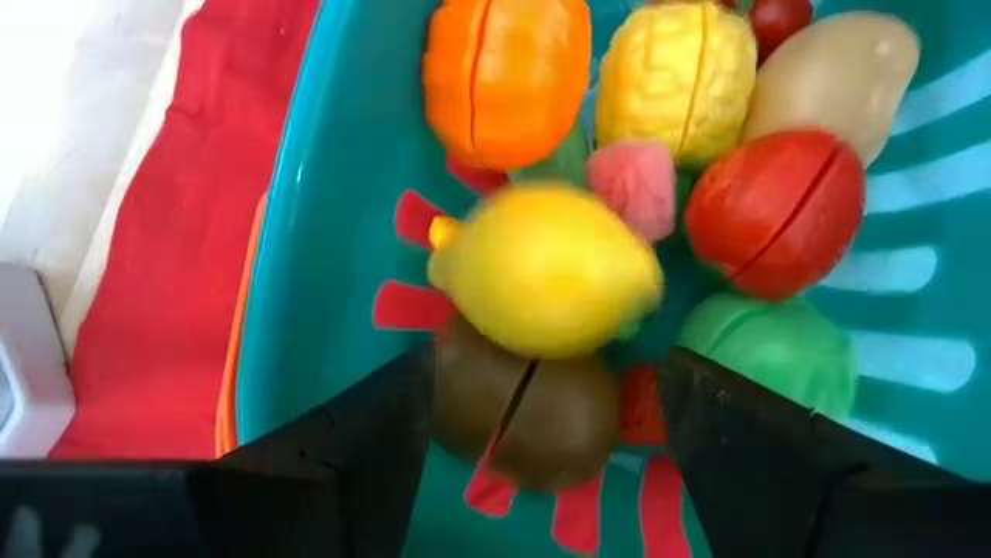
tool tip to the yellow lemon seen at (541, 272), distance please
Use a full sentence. The straight-line distance between the gripper tips and the yellow lemon seen at (541, 272) is 2.5 cm.
